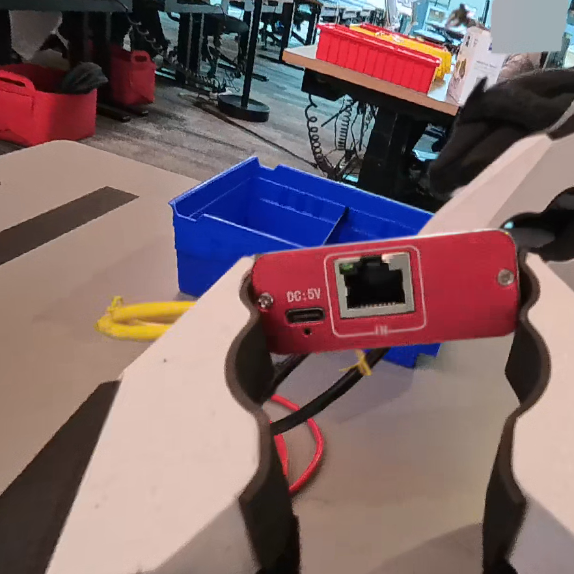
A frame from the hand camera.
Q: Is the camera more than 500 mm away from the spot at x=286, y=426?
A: no
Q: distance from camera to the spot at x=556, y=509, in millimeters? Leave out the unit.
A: 61
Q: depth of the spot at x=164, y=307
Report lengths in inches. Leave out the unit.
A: 19.2
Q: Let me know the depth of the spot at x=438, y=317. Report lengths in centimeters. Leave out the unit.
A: 10.7
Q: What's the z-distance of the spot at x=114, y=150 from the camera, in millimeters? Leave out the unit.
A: 2903
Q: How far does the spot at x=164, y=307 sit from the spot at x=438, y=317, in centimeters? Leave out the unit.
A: 40.2
